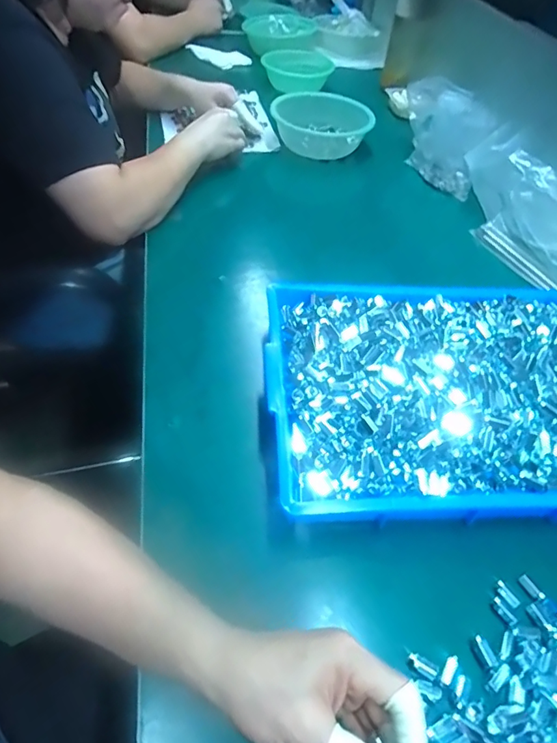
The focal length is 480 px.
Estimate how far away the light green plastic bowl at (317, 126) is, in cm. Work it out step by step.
Edges: (273, 119), (376, 120)
Physical size ≈ 19.8 cm
Apparent size = √((376 - 273)² + (120 - 119)²) = 103 px
Depth = focal length · physical size / apparent size = 480 · 19.8 / 103 = 92.3 cm
